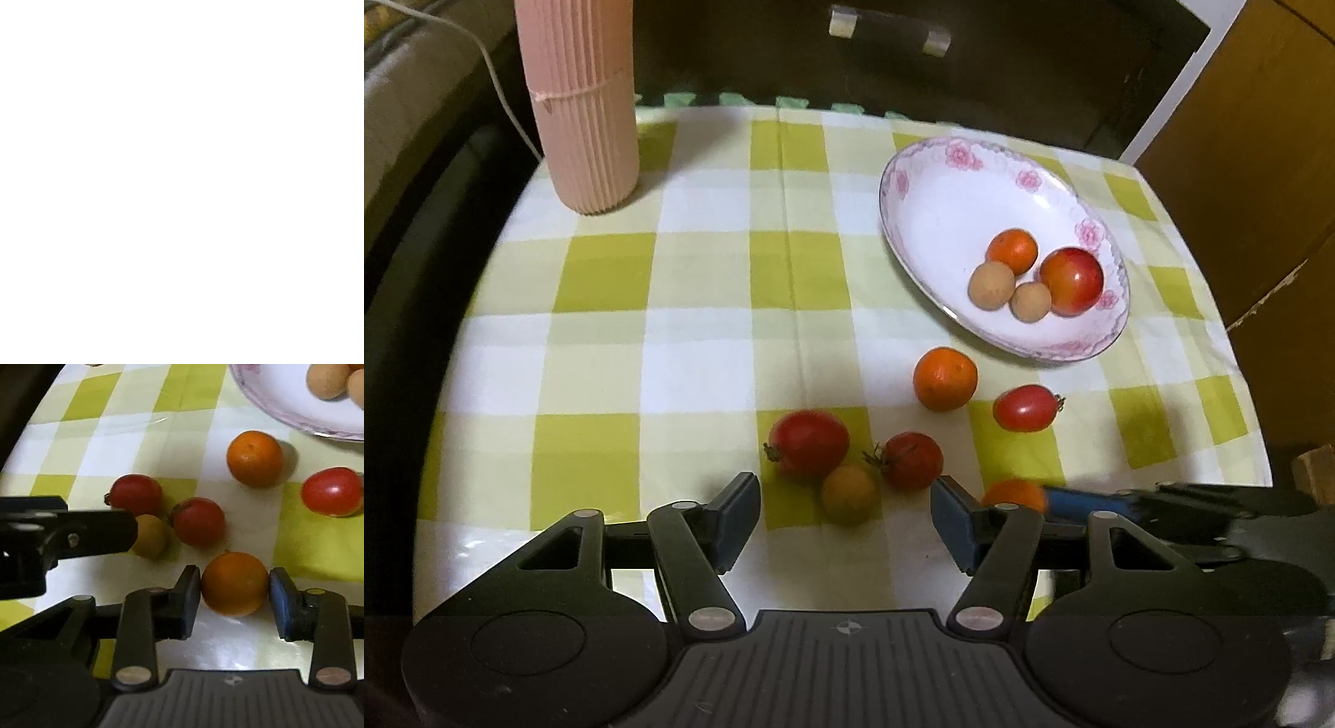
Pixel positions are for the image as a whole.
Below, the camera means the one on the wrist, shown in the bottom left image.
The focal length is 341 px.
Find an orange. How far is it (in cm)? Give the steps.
Location: (234, 583)
Endpoints: (235, 552), (235, 616)
Size in pixels = 616 - 552 = 64 px
Actual size ~ 2.6 cm
Distance from the camera = focal length * actual size / size in pixels = 341 * 2.6 / 64 = 13.9 cm
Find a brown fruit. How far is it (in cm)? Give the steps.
Location: (151, 536)
Endpoints: (148, 559), (155, 516)
Size in pixels = sqrt((155 - 148)**2 + (559 - 516)**2) = 44 px
Actual size ~ 2.6 cm
Distance from the camera = focal length * actual size / size in pixels = 341 * 2.6 / 44 = 20.2 cm
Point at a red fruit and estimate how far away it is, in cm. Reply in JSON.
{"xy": [136, 493], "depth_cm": 20.1}
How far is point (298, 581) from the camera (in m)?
0.173
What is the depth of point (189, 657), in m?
0.171
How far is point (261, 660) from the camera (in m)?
0.160
